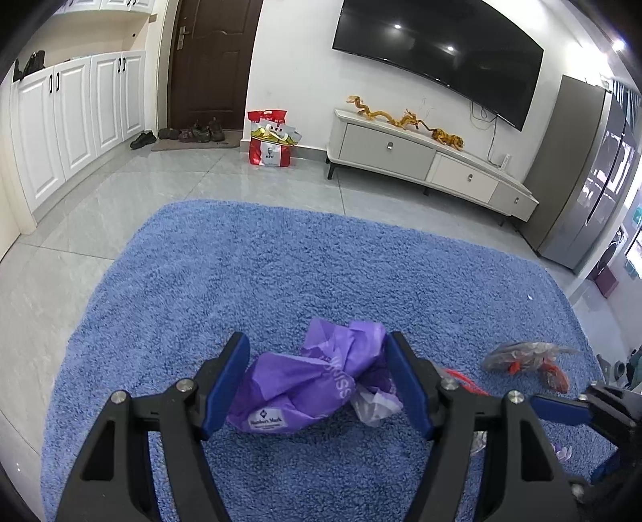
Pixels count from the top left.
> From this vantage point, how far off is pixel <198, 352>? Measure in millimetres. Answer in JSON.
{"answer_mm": 125}
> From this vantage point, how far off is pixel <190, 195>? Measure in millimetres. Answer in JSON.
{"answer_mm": 1092}
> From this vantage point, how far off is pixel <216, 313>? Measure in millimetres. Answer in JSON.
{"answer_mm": 145}
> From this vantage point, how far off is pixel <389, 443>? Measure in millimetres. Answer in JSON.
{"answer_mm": 106}
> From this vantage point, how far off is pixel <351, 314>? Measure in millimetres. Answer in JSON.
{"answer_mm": 164}
